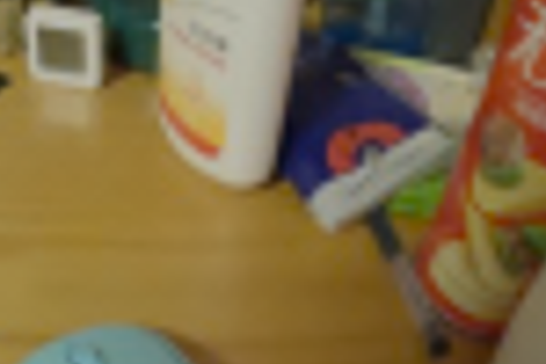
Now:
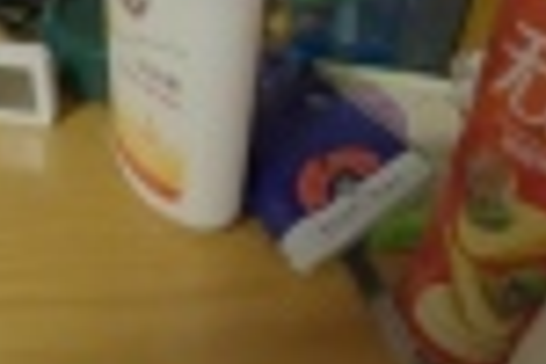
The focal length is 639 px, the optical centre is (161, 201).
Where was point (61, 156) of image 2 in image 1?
[106, 116]
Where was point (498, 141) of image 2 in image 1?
[511, 105]
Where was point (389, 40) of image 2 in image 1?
[415, 32]
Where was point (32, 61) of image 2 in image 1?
[85, 26]
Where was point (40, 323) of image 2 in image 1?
[82, 260]
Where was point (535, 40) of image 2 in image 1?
[545, 14]
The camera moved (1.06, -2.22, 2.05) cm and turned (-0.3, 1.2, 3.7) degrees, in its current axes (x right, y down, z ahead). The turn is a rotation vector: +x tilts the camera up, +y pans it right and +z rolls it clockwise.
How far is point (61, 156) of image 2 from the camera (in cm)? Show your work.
Same point in image 1: (106, 116)
Lens distortion: small
Corrected for the turn = (106, 116) rotated by (0.3, -1.2, -3.7) degrees = (87, 117)
Shift in y = 117 − 156 = -39 px
Pixels from centre = 117 − 201 = -84 px
Depth = (focal length × move down − pixels from centre × move ahead) / shift = (639 × (-2.22) − (-84) × 2.05) / (-39) = (-1418.58 − (-172.2)) / (-39) = -1246.38 / (-39) = 32.0 cm
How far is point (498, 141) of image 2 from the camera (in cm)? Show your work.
Same point in image 1: (511, 105)
Lens distortion: too large to triangulate
Depth ≈ 16.5 cm
